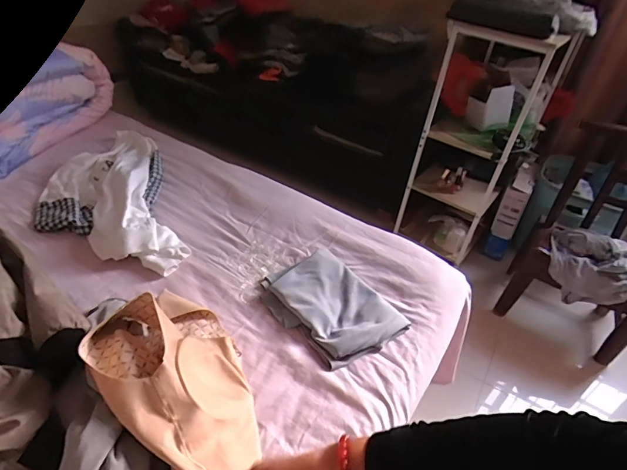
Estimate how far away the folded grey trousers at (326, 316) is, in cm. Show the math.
Endpoints: (286, 268), (377, 351)
Physical size ≈ 23.9 cm
Apparent size = √((377 - 286)² + (351 - 268)²) = 123 px
Focal length ≈ 410 px
Distance = focal length · physical size / apparent size = 410 · 23.9 / 123 = 79.7 cm
